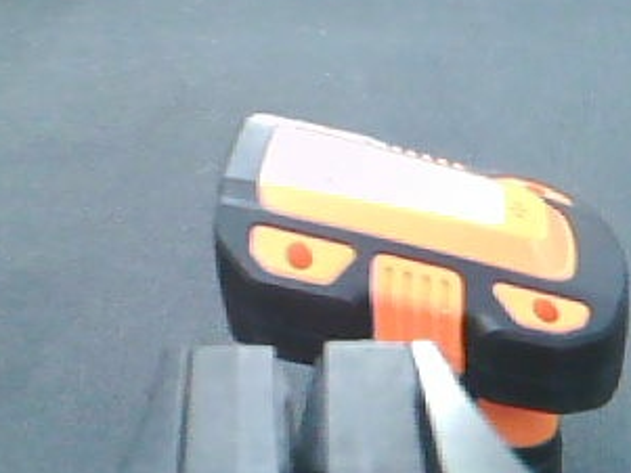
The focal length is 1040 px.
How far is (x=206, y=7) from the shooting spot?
2.645 feet

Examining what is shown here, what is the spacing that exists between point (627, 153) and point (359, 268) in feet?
1.25

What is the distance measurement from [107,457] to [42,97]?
0.35 metres

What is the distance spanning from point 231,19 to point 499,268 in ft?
1.88

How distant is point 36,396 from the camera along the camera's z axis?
467 mm

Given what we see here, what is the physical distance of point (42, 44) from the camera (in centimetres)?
77.6

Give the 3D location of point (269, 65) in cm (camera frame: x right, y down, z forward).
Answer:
(-3.2, -11.9, 71.4)

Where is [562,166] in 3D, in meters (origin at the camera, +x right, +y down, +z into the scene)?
(0.137, -0.039, 0.579)

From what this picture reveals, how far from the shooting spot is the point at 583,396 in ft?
0.83

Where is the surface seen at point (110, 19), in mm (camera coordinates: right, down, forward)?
(-163, -171, 805)

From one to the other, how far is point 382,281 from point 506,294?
29 mm

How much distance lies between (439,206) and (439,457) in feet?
0.54

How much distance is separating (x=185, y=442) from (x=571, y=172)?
1.647 feet

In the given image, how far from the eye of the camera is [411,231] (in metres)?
0.25

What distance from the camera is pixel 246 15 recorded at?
78.8 centimetres

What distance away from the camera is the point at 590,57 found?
2.231 feet

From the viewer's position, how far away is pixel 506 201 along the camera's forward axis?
0.27 meters

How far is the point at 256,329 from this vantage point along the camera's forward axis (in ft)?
0.82
